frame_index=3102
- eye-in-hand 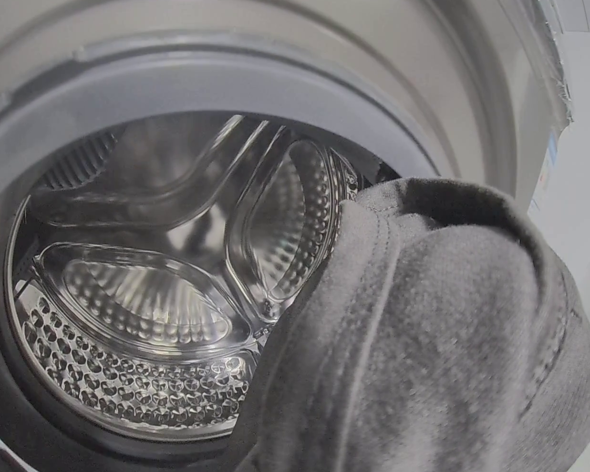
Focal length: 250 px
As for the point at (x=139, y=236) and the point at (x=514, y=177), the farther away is the point at (x=139, y=236).
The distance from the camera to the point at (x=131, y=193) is 305 millimetres.
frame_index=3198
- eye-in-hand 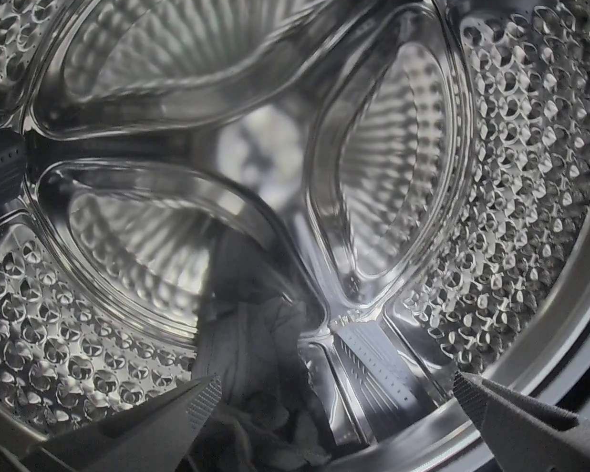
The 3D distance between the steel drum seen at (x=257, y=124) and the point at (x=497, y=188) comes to 265 millimetres.
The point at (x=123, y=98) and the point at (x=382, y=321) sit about 389 millimetres from each other.
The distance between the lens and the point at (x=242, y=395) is 195 millimetres.
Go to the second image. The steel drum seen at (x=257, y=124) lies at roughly 211 millimetres from the camera.
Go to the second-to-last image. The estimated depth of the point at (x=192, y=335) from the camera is 405 millimetres.
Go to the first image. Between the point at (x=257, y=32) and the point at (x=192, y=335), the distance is 448 millimetres.
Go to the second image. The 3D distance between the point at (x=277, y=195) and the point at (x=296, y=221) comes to 34 millimetres.
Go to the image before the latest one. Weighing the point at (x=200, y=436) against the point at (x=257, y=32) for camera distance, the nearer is the point at (x=257, y=32).
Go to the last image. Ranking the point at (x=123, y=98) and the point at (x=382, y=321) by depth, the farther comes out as the point at (x=382, y=321).
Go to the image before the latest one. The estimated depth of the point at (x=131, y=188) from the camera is 303 millimetres.
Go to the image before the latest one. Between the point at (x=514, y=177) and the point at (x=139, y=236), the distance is 438 millimetres.
